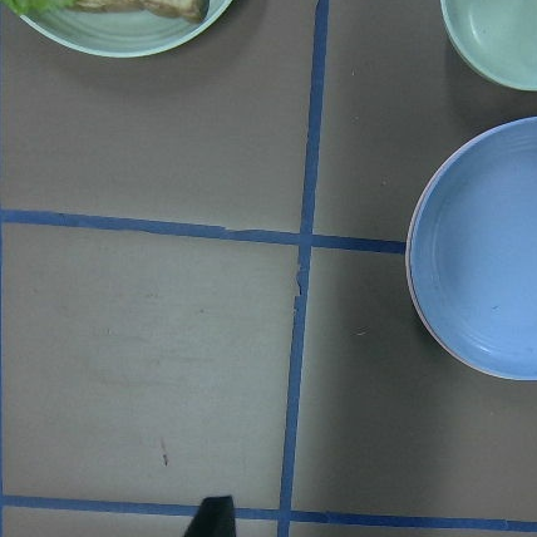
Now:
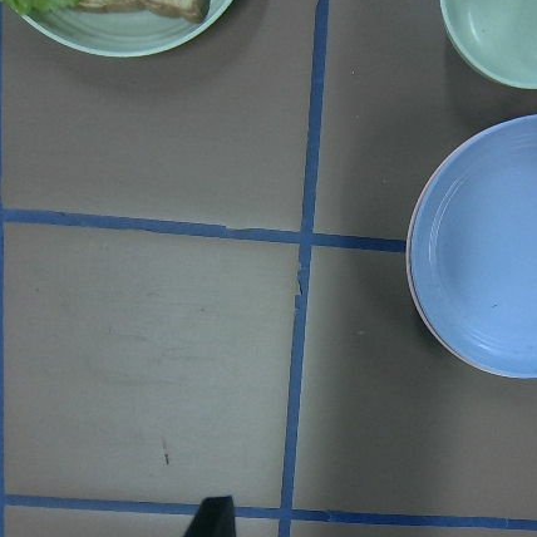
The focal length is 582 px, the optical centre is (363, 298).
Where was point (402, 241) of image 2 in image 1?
[401, 242]
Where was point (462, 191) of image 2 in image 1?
[462, 192]
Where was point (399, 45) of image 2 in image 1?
[399, 46]
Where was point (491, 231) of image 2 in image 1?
[491, 233]
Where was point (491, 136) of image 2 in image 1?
[491, 137]
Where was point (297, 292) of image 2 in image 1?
[297, 294]
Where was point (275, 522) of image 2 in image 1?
[274, 523]
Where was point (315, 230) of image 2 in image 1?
[314, 231]
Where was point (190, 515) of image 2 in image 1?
[189, 515]
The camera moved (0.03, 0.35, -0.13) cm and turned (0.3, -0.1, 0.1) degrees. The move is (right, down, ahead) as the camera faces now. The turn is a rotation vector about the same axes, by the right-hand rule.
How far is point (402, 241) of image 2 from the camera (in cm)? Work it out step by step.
Match in image 1: (401, 242)
Lens distortion: small
Without the rotation = (401, 242) rotated by (-0.3, 0.1, -0.1) degrees = (402, 245)
Shift in y = 245 − 241 = 4 px, too small to triangulate
Depth by eye ≈ 48.0 cm
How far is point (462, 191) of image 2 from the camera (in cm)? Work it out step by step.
Match in image 1: (462, 192)
Lens distortion: small
Without the rotation = (462, 192) rotated by (-0.3, 0.1, -0.1) degrees = (463, 195)
Shift in y = 195 − 191 = 4 px, too small to triangulate
Depth by eye ≈ 46.6 cm
